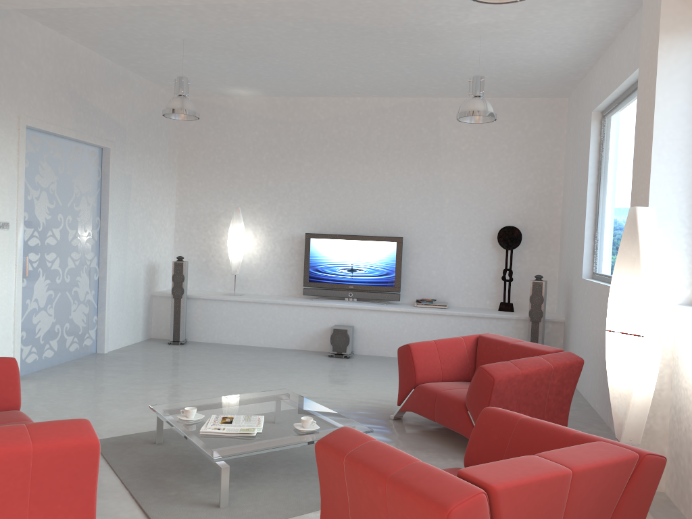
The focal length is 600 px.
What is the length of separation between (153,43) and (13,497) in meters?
5.20

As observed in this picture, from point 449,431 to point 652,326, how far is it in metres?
2.00

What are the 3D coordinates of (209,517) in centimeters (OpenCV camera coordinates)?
(-73, 137, 319)

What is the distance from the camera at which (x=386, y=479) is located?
85.2 inches

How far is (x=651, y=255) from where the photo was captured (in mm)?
3393

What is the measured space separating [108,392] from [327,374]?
228 cm

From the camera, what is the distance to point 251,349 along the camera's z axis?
794 cm

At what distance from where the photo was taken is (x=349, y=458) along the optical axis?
94.3 inches

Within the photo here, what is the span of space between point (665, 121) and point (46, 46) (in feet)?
18.5

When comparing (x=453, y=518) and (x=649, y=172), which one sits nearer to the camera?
(x=453, y=518)

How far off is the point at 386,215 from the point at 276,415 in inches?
186

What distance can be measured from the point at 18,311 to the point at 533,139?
644cm

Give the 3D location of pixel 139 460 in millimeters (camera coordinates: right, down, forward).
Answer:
(-1355, 1319, 3932)

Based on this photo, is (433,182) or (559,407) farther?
(433,182)

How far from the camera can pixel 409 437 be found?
15.3 feet

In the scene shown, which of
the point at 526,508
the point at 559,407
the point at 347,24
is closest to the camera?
the point at 526,508

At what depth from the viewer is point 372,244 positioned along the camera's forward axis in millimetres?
8193

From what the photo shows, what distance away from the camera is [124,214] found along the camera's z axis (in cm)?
757

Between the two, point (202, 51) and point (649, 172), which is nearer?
point (649, 172)

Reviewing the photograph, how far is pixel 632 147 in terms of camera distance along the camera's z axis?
5.35 m

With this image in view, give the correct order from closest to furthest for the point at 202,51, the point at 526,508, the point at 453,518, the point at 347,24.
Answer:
the point at 453,518, the point at 526,508, the point at 347,24, the point at 202,51

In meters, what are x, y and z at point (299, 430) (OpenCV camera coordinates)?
(-0.30, 1.09, 3.80)

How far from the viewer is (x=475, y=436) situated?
10.1 feet
